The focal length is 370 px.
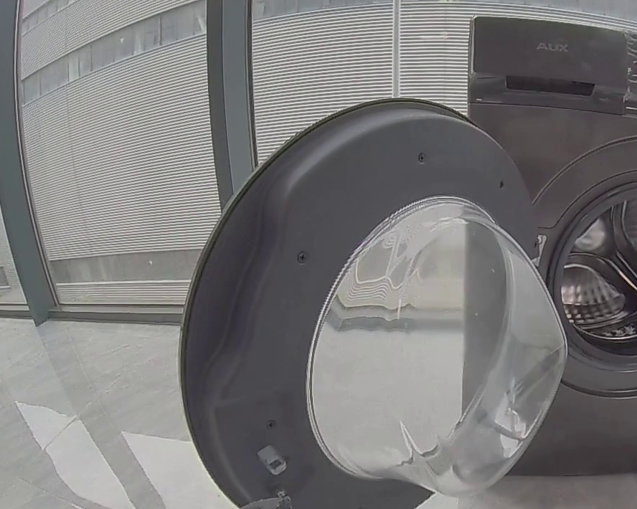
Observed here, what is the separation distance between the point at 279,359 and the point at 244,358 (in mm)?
25

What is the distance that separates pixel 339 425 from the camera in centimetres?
29.6

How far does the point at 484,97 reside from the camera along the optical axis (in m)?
0.46

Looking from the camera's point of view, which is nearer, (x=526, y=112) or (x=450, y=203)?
(x=450, y=203)

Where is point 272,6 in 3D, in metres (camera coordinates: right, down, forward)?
(-0.216, -0.868, 1.267)

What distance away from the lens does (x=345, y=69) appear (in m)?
1.24

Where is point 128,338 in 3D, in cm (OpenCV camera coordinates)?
(-85.3, 33.2, 164.1)

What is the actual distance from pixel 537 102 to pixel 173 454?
3.555 ft

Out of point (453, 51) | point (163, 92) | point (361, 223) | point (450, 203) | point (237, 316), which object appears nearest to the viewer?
point (237, 316)

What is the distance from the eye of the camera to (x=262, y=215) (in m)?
0.25

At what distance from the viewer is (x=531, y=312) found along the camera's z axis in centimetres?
33.8

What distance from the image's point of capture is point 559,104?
0.41 metres

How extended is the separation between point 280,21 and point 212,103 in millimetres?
363

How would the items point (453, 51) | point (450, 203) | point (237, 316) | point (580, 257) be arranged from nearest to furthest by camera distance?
point (237, 316) → point (450, 203) → point (580, 257) → point (453, 51)

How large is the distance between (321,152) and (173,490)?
870 mm

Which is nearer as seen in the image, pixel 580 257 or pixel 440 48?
pixel 580 257

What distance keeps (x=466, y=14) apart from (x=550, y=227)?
0.94m

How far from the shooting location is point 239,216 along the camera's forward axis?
25.0 cm

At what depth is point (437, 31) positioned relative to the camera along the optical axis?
109.2cm

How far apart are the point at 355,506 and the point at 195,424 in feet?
0.60

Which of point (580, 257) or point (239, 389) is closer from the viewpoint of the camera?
point (239, 389)

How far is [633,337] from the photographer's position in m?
0.49

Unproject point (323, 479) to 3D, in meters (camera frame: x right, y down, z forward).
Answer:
(-0.007, 0.192, 0.295)
